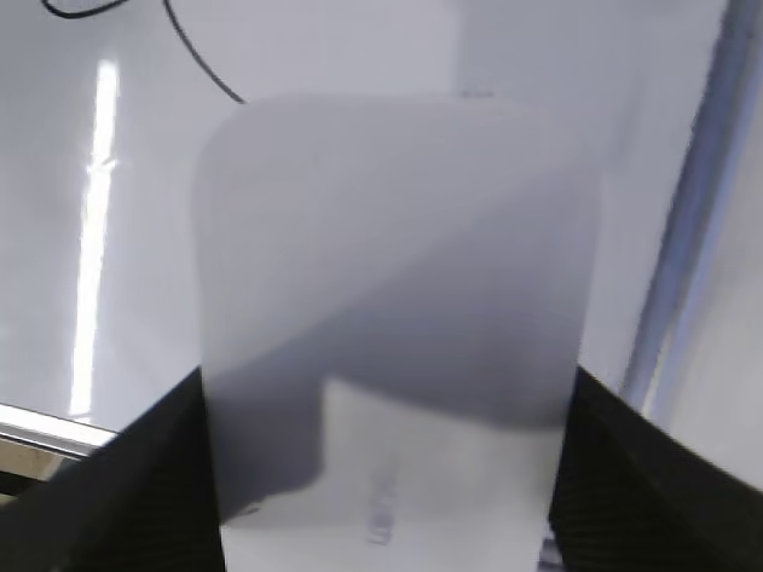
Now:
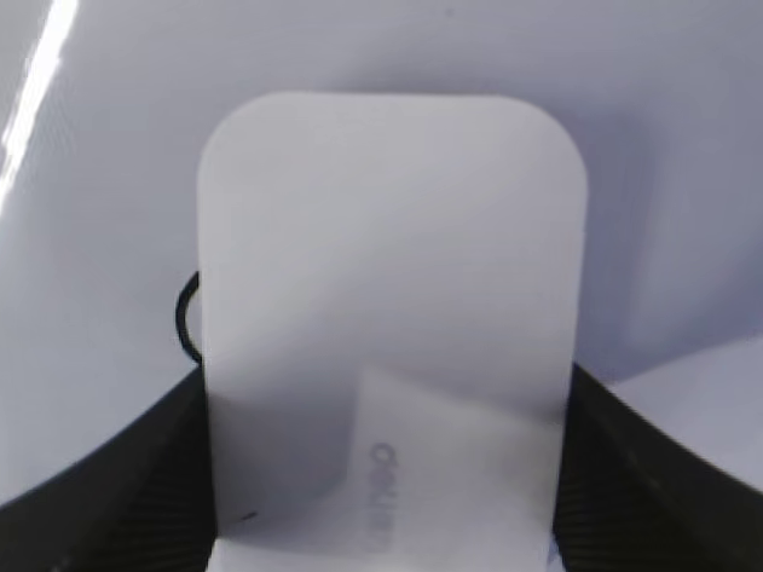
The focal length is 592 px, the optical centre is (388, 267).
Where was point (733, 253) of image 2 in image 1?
out of view
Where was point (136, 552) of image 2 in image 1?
on the gripper
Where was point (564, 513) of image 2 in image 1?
on the gripper
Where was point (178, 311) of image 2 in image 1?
[43, 1]
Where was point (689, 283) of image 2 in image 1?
out of view
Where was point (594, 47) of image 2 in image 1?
out of view
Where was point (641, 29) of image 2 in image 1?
out of view
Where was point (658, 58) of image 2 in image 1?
out of view
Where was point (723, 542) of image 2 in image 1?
on the gripper
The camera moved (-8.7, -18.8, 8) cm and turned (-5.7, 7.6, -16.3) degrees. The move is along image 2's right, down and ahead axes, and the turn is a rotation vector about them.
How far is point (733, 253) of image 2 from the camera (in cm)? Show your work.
Same point in image 1: out of view, so can't triangulate
Depth by eye ≈ 12.4 cm
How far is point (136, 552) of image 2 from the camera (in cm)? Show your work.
Same point in image 1: it moves with the camera, so can't triangulate
Depth by eye ≈ 7.3 cm
